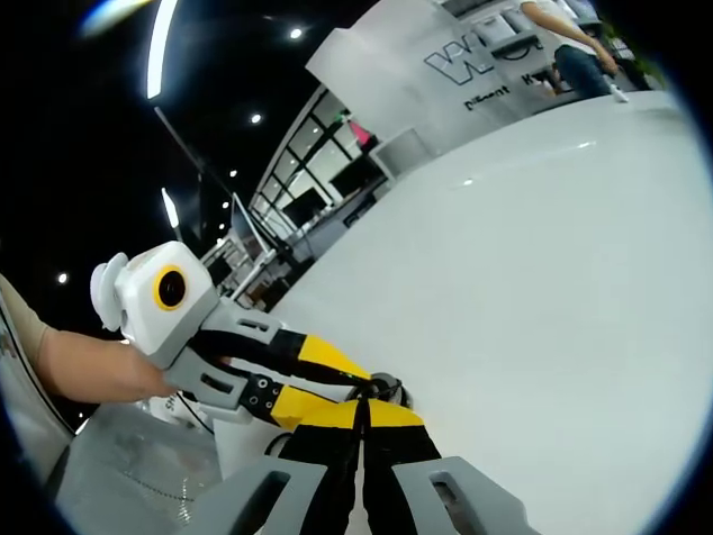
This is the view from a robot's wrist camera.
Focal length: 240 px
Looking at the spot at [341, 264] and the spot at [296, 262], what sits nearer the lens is the spot at [341, 264].
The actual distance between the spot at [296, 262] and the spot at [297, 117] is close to 3148mm.
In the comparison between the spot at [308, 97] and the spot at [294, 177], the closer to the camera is the spot at [308, 97].
